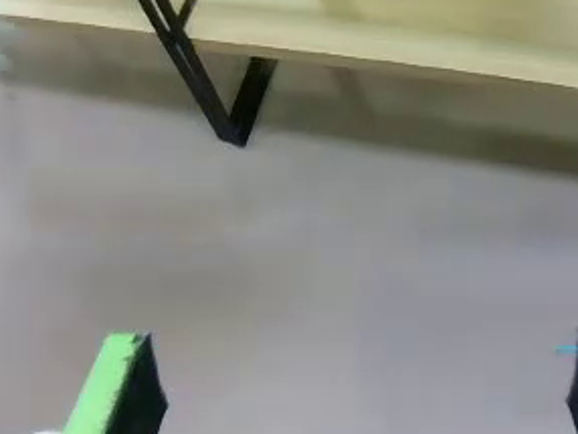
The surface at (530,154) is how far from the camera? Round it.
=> 59 cm
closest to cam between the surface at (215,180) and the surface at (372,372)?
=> the surface at (372,372)
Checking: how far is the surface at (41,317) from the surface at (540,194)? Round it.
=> 44 cm
